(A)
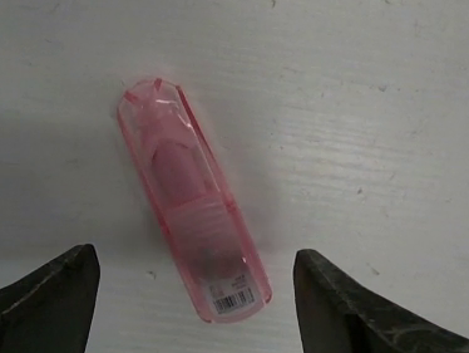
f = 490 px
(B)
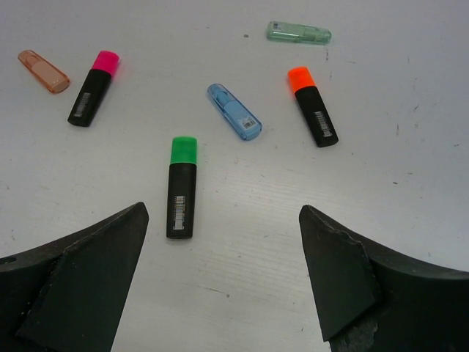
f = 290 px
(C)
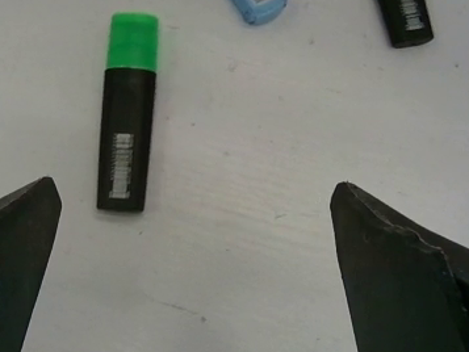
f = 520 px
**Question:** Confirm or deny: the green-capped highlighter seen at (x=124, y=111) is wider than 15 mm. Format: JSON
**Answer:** {"estimate": true}

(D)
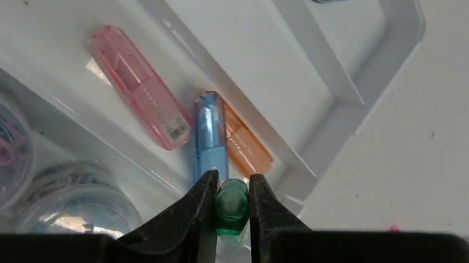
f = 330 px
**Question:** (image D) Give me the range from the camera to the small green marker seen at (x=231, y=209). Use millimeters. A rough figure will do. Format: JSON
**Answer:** {"estimate_mm": 123}

